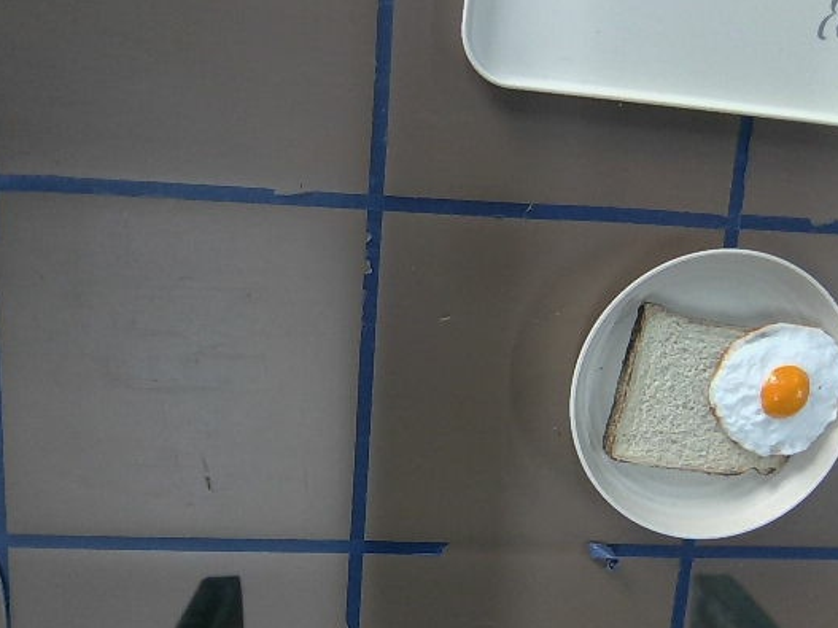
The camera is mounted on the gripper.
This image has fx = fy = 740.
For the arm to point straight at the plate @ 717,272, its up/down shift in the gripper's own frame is 5.8 cm up.
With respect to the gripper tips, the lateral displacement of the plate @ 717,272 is 19.2 cm right.
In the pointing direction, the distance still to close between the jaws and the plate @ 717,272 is 33.5 cm.
